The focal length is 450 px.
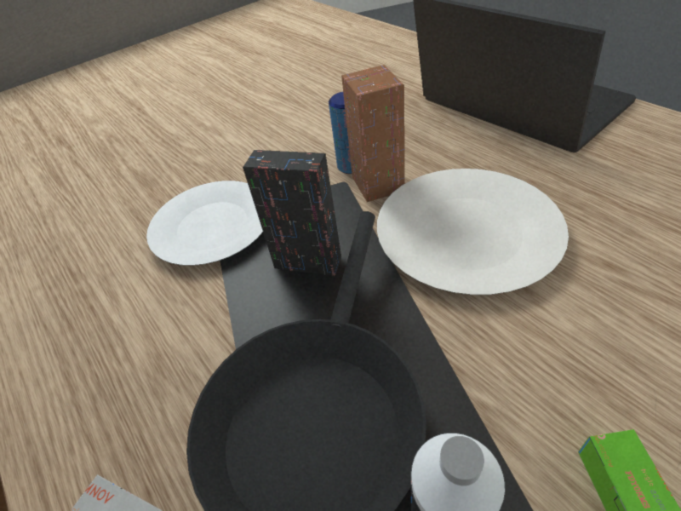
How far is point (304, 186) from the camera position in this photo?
1.754 feet

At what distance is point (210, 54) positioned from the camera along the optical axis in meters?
1.275

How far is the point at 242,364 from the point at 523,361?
0.325 m

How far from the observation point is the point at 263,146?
906mm

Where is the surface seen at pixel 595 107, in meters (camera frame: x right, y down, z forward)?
(0.482, -0.279, 0.853)

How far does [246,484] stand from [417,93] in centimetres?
83.8

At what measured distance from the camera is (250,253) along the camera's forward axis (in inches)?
27.28

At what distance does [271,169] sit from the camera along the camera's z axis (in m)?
0.527

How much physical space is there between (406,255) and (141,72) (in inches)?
39.78

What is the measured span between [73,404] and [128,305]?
15.0 cm

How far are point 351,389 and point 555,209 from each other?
40.3 centimetres

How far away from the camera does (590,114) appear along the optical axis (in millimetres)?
839

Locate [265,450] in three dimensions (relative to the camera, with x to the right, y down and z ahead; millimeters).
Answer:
(-79, 206, 476)

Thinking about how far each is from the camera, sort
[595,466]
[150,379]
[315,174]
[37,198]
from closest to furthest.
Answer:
1. [595,466]
2. [315,174]
3. [150,379]
4. [37,198]

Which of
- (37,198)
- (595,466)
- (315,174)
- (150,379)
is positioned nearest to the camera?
(595,466)

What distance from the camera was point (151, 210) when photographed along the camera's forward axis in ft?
2.622

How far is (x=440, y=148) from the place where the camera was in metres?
0.836

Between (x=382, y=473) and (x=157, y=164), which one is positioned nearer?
(x=382, y=473)

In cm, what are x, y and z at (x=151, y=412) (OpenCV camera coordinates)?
(-22.2, 18.4, 52.8)

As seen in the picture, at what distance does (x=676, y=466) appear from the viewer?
430mm

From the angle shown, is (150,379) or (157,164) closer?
(150,379)

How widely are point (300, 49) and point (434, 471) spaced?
116.5cm
